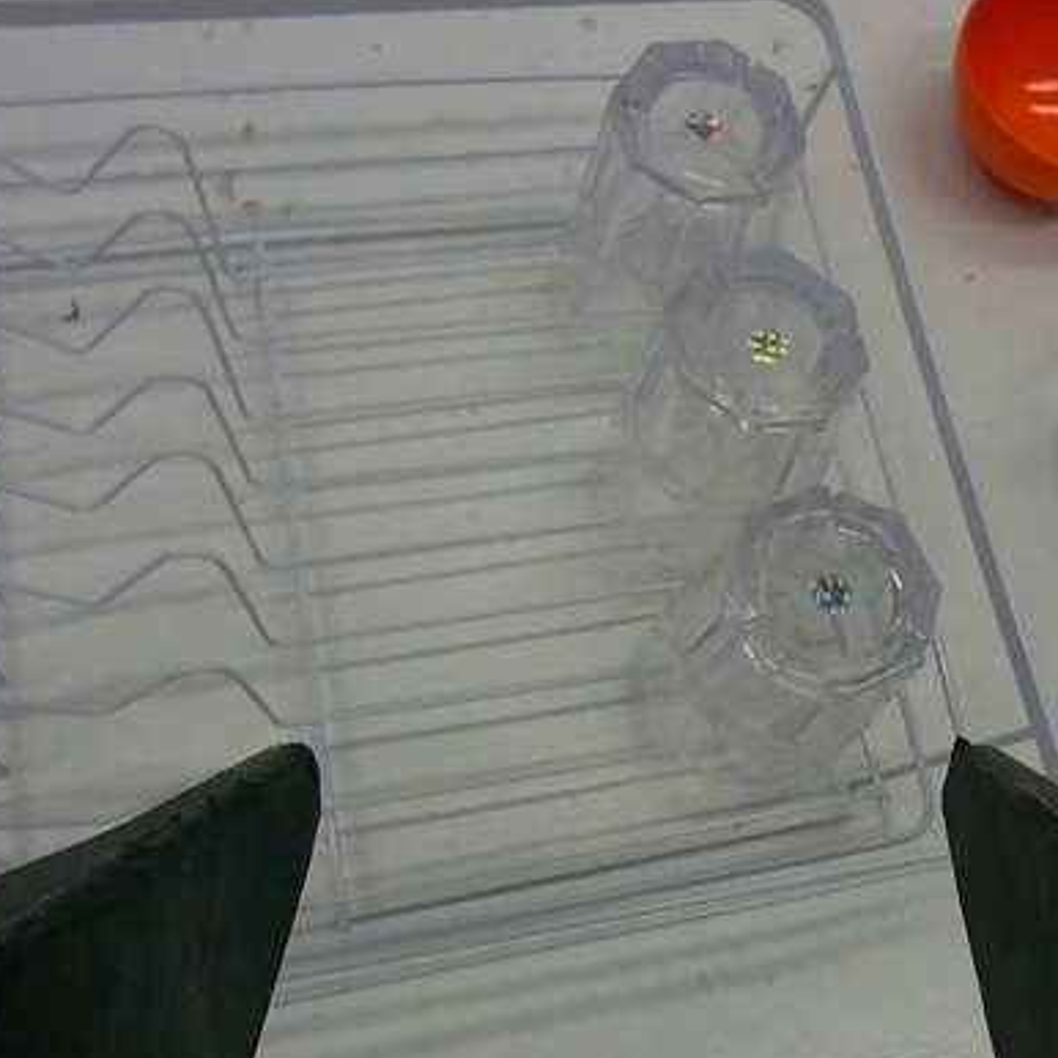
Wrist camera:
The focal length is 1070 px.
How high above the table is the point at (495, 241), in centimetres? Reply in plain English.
Measured up from the table, the point at (495, 241) is at 0.0cm.

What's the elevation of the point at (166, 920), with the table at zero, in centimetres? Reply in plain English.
Relative to the table, the height of the point at (166, 920) is 27.8cm.

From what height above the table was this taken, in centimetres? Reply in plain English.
The lens's height over the table is 39.6cm.

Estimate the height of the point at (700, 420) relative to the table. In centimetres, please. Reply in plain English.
The point at (700, 420) is 9.9cm above the table.

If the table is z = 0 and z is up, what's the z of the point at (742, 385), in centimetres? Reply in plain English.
Measured up from the table, the point at (742, 385) is at 10.9cm.

